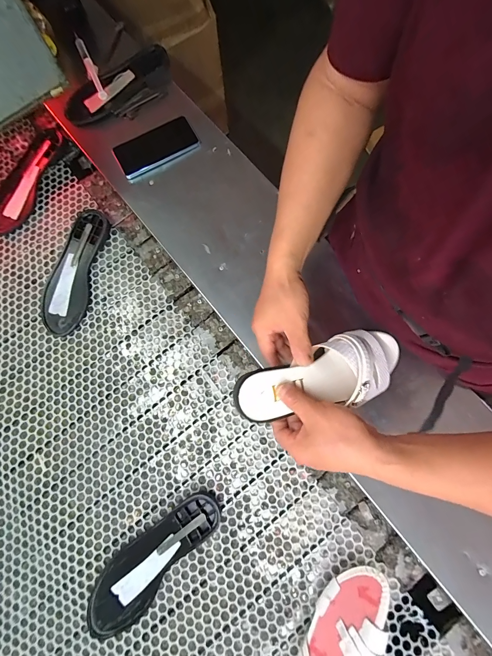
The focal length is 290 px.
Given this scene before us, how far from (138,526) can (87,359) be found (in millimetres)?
290

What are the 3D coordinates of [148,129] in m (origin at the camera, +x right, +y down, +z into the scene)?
(-0.197, -0.399, 0.586)

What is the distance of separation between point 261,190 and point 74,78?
1.692 ft

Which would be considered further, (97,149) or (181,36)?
(181,36)

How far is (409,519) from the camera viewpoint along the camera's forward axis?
0.433m

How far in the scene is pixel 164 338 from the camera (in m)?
0.527

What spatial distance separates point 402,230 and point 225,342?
1.091 ft

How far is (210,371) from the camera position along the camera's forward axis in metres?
0.509

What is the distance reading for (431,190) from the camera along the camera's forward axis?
228mm

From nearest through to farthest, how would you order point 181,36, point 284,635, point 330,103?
1. point 330,103
2. point 284,635
3. point 181,36

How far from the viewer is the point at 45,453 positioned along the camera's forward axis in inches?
19.15

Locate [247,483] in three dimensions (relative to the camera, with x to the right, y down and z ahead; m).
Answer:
(0.003, 0.253, 0.471)

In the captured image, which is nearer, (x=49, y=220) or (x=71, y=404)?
(x=71, y=404)

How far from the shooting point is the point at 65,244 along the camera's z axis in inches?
22.41

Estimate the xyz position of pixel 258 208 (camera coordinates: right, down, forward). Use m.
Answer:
(0.024, -0.227, 0.553)

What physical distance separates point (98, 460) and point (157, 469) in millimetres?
100

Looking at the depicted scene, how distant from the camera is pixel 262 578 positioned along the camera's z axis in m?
0.444

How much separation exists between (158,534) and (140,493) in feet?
0.216

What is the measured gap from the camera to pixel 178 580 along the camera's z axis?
1.461 ft

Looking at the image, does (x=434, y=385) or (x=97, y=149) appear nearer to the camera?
(x=434, y=385)

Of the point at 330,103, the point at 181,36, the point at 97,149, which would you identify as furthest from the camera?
the point at 181,36

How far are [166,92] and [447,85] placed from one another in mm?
629

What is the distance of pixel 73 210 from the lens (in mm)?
586
